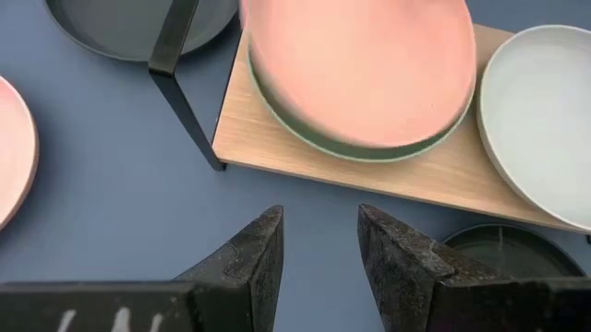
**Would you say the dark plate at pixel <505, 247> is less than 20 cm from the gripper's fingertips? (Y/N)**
N

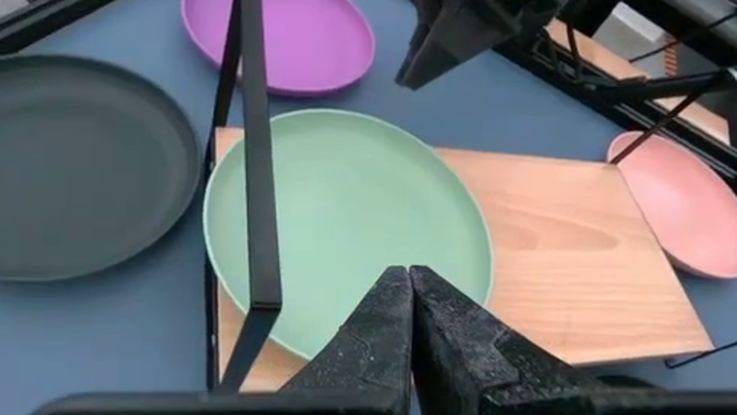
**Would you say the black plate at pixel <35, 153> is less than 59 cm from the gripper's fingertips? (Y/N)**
Y

